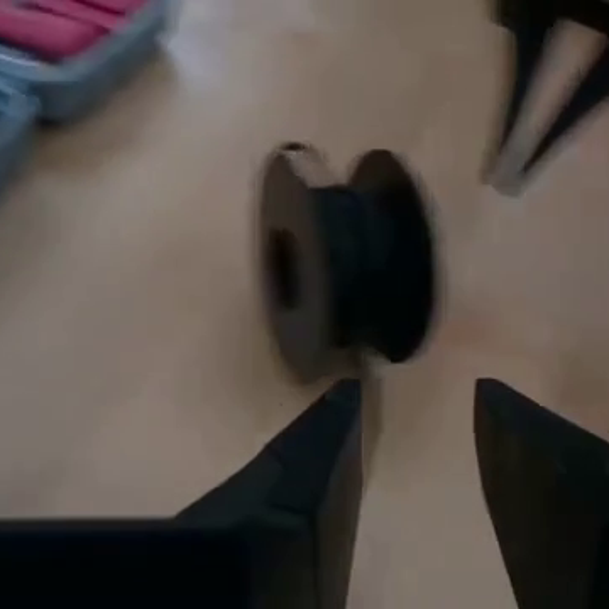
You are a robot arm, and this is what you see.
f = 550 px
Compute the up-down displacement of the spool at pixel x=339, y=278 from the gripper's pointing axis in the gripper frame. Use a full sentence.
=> From the hand camera's perspective, the spool at pixel x=339, y=278 is offset from the gripper centerline by 1.4 centimeters up.
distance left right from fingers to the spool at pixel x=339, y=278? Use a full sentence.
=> Measured sideways from the fingers, the position of the spool at pixel x=339, y=278 is 1.8 centimeters left.
